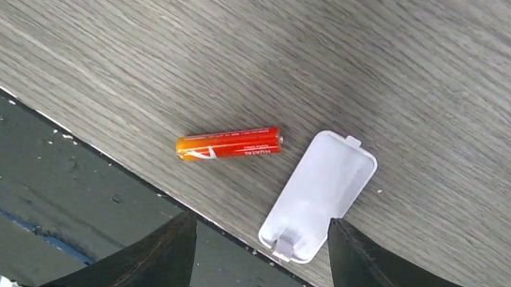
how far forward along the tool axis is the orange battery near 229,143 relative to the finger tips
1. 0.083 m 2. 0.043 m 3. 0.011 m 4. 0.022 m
4
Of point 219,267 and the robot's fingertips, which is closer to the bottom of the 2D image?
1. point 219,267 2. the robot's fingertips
1
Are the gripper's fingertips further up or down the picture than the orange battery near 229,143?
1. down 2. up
1
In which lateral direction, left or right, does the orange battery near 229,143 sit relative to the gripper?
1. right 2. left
2
